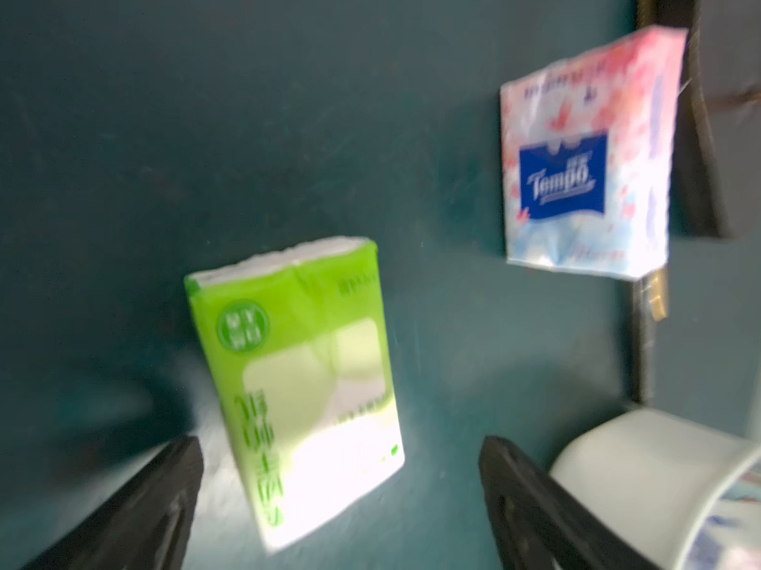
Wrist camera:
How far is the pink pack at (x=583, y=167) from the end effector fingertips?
12.4 centimeters
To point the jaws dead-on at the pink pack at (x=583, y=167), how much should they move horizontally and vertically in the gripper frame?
right: 8.6 centimeters, up: 6.9 centimeters
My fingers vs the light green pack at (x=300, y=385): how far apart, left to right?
left: 1.1 centimeters
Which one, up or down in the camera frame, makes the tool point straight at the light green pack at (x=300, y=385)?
up
